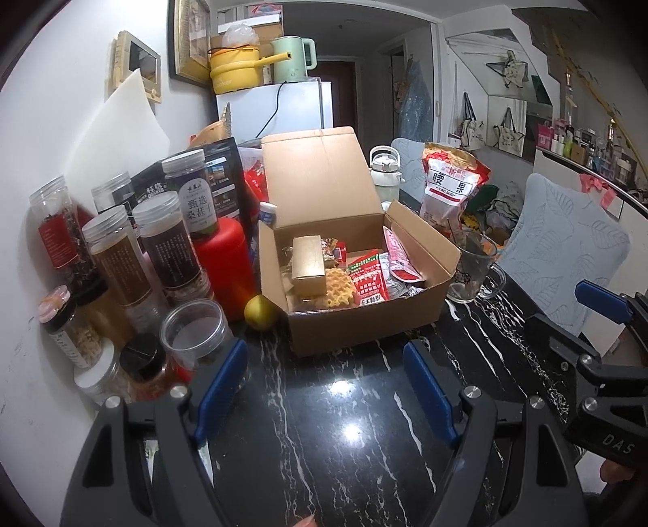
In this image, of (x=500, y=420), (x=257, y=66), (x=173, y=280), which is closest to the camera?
(x=500, y=420)

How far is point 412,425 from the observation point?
0.242 m

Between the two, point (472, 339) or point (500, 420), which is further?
point (472, 339)

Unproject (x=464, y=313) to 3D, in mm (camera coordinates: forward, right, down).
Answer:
(378, 245, 68)

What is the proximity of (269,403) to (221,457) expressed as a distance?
97 millimetres

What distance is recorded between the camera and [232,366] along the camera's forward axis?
95 millimetres

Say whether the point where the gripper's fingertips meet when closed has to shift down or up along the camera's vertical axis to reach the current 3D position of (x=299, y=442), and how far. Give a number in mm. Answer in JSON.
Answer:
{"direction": "down", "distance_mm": 158}

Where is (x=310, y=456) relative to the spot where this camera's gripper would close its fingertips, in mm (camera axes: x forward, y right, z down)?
(92, -13, 167)

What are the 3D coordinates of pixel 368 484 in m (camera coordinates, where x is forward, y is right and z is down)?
(0.190, 0.049, 0.222)

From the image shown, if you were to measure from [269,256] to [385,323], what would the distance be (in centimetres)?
19.1

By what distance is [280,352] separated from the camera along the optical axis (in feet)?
1.131

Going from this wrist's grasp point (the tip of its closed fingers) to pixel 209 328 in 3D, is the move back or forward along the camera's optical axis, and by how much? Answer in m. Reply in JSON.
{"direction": "forward", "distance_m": 0.134}

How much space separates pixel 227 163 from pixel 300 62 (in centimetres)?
84.8

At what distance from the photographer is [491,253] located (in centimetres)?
34.8

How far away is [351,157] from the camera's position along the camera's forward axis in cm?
52.3

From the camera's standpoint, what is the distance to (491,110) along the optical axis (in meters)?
1.580

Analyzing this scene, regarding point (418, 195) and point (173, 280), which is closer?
point (173, 280)

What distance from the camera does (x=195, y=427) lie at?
0.198 feet

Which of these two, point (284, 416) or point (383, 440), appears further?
point (284, 416)

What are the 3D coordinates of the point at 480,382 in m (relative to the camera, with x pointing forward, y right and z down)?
(0.272, 0.219, 0.150)

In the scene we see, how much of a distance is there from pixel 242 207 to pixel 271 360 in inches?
11.26

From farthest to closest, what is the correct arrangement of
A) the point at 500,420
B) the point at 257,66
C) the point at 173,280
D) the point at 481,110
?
the point at 481,110 > the point at 257,66 > the point at 173,280 > the point at 500,420

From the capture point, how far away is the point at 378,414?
261 mm

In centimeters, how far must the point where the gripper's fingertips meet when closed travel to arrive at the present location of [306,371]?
21.3

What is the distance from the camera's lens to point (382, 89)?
2.620m

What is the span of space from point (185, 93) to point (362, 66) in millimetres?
3445

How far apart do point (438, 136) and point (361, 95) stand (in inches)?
84.19
